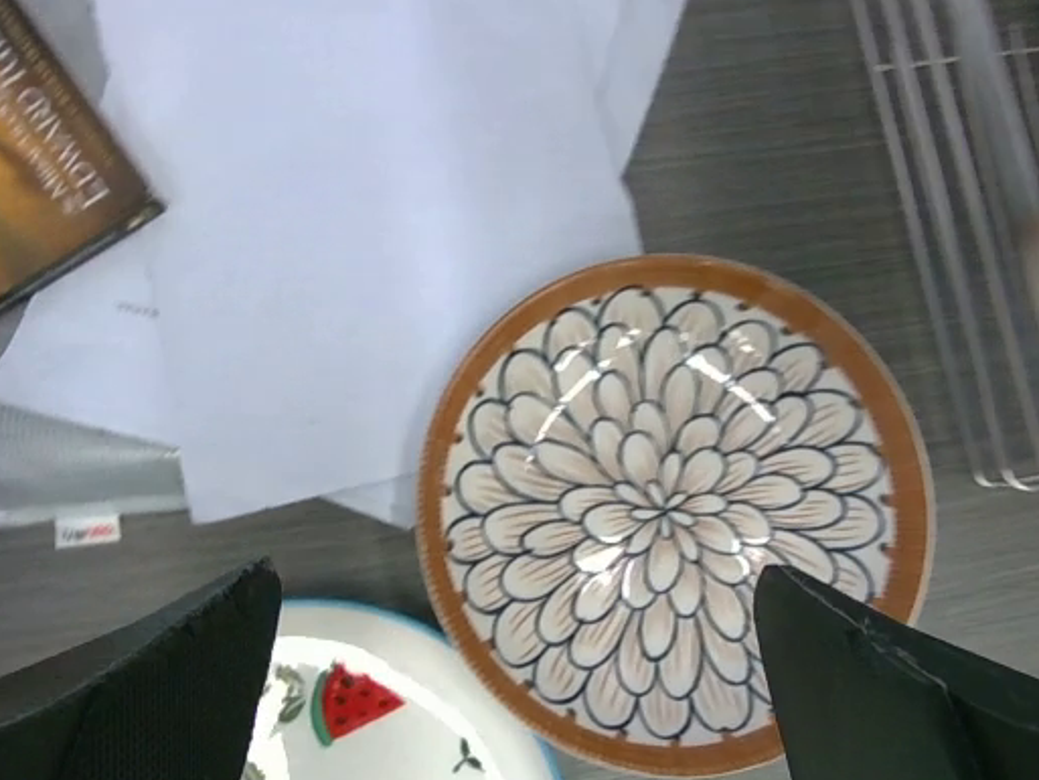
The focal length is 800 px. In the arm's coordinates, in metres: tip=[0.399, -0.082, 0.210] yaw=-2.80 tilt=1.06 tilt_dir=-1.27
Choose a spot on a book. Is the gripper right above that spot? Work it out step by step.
Book: at (17, 185)
Spot straight below the gripper: (499, 604)
Gap right in the picture ≈ -0.198 m
Gap up in the picture ≈ 0.167 m
Picture right, in the arm's axes = (cos(yaw), sin(yaw)) = (cos(-2.80), sin(-2.80)) = (-0.942, -0.335)
Picture up, in the arm's axes = (-sin(yaw), cos(yaw)) = (0.335, -0.942)
Move = gap right × picture right + gap up × picture up = -0.198 × (-0.942, -0.335) + 0.167 × (0.335, -0.942) = (0.242, -0.091) m
New position = tip + move = (0.399, -0.082) + (0.242, -0.091) = (0.641, -0.173) m
Length of the move = √(0.242² + (-0.091)²) = 0.259 m
Lined up (within 0.02 m)? 0.259 ≥ 0.02, so no
